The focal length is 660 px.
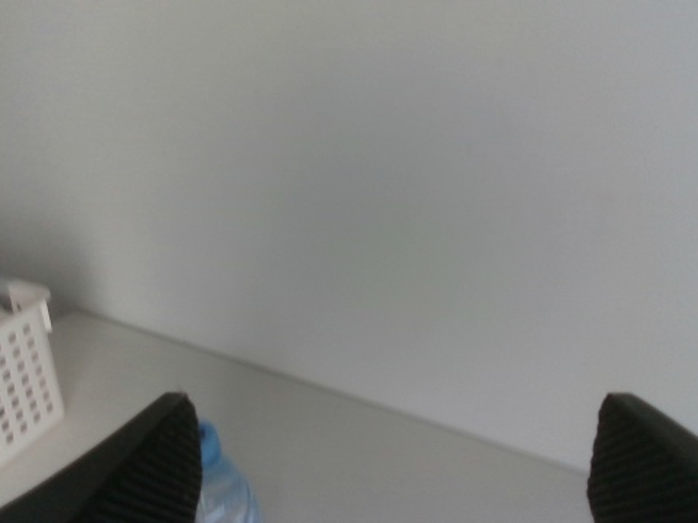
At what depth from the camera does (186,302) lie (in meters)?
0.717

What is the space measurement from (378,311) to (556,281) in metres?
0.165

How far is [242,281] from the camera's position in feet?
2.144

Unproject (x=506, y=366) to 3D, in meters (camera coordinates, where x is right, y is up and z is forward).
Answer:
(0.130, -0.087, 0.538)

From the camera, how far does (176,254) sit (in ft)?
2.249

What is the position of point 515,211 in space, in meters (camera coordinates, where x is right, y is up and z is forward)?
(0.119, 0.036, 0.467)

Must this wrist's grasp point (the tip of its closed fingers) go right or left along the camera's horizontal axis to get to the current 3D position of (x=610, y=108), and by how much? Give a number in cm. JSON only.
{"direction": "right", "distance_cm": 15.2}

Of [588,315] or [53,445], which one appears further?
[53,445]

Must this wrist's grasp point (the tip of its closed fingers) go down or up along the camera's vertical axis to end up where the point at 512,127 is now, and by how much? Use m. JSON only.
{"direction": "up", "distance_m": 0.122}

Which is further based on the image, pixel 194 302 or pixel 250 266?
pixel 194 302

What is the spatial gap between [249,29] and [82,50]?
0.638 ft

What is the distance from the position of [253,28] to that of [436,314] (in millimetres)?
269

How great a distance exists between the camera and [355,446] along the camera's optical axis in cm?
60.5

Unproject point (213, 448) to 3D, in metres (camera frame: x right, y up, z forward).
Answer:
(-0.079, -0.109, 0.388)

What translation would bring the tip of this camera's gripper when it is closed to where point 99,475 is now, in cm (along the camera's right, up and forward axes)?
(-4.1, 0.4, -3.2)

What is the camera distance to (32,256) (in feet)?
2.720

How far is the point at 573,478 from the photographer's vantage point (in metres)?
0.556

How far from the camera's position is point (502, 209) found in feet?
1.547

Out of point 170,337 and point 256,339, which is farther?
point 170,337

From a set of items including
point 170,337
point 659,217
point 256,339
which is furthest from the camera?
point 170,337

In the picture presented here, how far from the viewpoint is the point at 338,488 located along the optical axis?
22.20 inches

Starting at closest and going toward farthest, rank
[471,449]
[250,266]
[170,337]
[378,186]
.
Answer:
1. [378,186]
2. [471,449]
3. [250,266]
4. [170,337]

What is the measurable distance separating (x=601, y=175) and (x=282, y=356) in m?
0.378

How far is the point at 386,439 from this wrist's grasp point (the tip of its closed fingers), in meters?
0.512

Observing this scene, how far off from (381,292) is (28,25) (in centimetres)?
41.5

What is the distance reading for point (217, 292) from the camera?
68.3cm

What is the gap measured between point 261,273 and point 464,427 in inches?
9.39
